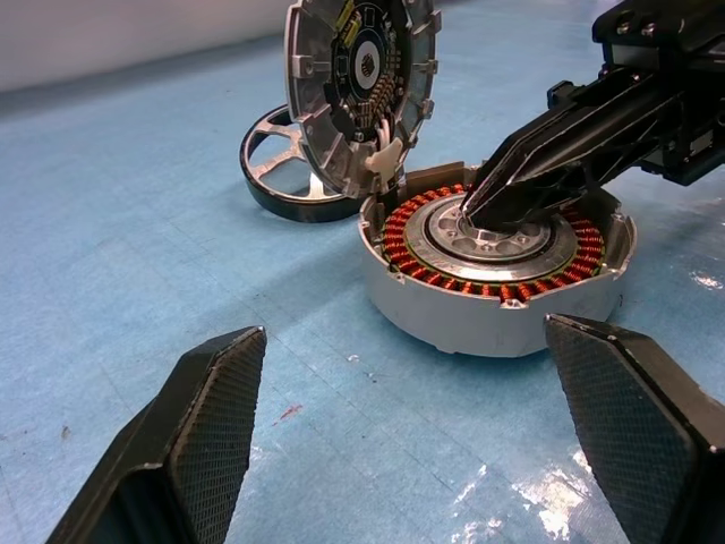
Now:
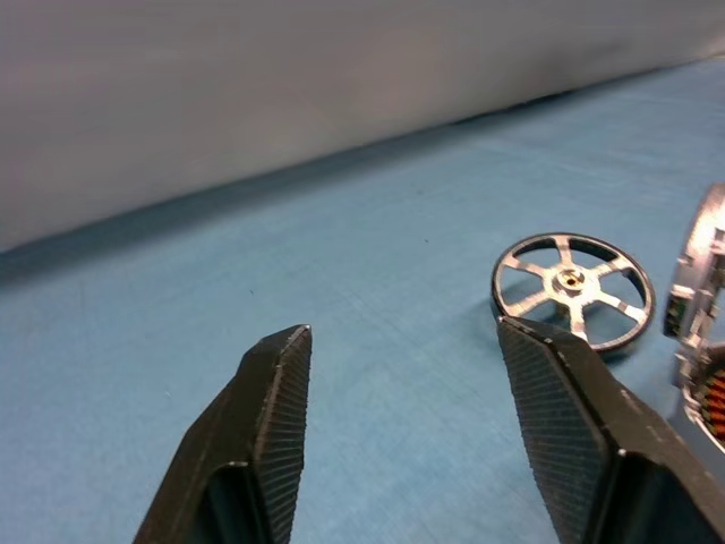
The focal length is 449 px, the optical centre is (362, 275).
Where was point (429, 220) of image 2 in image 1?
[226, 112]
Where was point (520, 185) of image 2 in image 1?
hidden
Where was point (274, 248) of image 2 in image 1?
[40, 146]
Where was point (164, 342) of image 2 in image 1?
out of view
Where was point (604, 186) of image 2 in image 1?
hidden
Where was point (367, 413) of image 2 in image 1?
[85, 282]
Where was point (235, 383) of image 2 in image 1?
on the gripper
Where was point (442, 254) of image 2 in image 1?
[227, 140]
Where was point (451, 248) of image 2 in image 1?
[239, 135]
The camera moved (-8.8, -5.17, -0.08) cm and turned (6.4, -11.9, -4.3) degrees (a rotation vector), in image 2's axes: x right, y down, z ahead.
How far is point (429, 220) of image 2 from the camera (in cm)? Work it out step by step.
Same point in image 1: (226, 112)
Lens distortion: small
Corrected for the turn = (226, 112) rotated by (-6.4, 11.9, 4.3) degrees = (336, 166)
Shift in x = 336 - 429 = -93 px
Pixels from centre = 336 - 362 = -26 px
Depth = (focal length * move right - pixels from centre * move ahead) / shift = (449 * (-8.8) - (-26) * (-0.08)) / (-93) = (-3951.2 - 2.08) / (-93) = -3953.28 / (-93) = 42.5 cm
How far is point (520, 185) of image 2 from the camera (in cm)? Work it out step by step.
Same point in image 1: hidden, so can't triangulate
Depth ~ 47.2 cm
